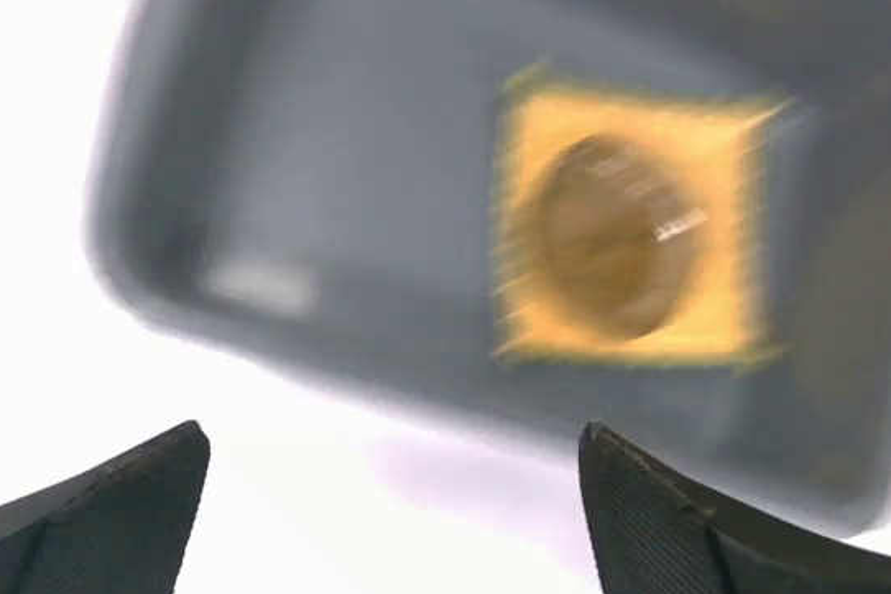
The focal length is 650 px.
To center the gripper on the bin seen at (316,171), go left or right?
left

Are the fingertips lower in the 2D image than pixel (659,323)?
yes

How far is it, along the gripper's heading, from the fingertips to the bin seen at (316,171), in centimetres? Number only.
32.1

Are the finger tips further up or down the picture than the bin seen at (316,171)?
down

